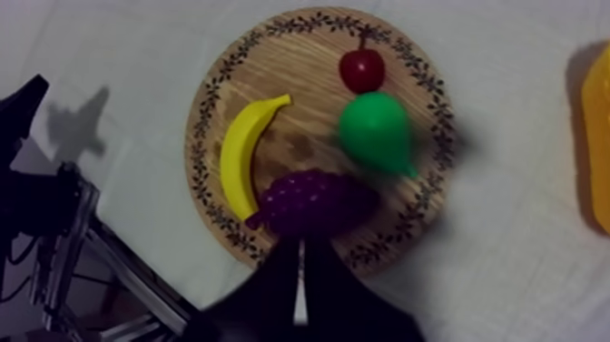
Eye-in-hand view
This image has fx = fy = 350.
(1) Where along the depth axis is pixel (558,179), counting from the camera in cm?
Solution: 31.0
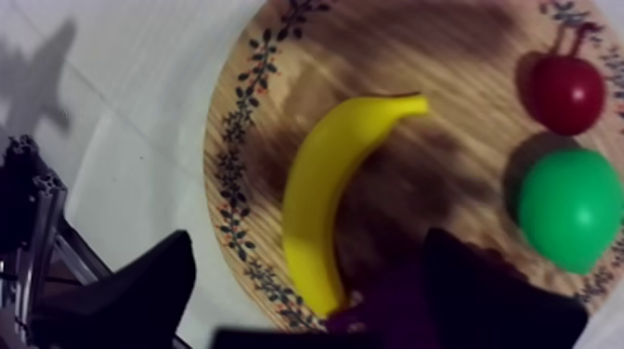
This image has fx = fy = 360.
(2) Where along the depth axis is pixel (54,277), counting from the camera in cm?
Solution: 35.9
